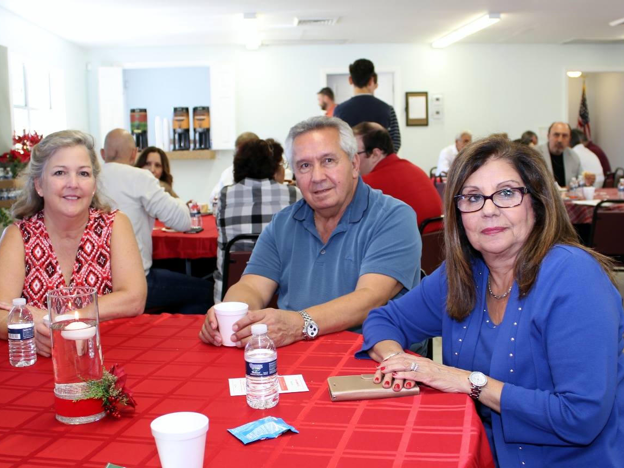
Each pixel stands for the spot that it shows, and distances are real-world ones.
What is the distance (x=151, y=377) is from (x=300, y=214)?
98 cm

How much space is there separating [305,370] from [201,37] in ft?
28.0

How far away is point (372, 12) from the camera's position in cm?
767

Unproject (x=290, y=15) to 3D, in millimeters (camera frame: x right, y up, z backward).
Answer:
(-268, 2735, -7817)

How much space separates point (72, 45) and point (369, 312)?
8841mm

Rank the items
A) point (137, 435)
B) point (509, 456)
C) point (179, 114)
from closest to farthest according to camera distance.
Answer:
point (137, 435) < point (509, 456) < point (179, 114)

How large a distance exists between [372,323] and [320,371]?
294 mm

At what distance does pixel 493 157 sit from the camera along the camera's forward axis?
5.14 feet

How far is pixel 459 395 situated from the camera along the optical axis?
4.57ft

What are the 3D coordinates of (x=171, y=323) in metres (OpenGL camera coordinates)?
(-0.45, -0.29, -2.00)

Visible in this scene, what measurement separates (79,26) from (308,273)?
280 inches

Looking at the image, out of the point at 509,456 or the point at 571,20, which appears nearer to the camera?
the point at 509,456

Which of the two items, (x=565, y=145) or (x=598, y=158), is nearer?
(x=565, y=145)

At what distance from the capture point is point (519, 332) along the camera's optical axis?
1.47 metres

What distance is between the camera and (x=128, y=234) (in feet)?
7.79

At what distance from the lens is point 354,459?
109 centimetres

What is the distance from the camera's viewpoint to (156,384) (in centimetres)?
147

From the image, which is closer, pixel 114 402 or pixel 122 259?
pixel 114 402

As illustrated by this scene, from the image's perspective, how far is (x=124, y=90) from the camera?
9.79 meters

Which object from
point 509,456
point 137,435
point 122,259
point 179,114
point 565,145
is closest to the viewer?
point 137,435

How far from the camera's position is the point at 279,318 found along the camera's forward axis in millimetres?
1743

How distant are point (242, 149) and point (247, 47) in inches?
273

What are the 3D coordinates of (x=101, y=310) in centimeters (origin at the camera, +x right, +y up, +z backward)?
(-68, -25, -203)
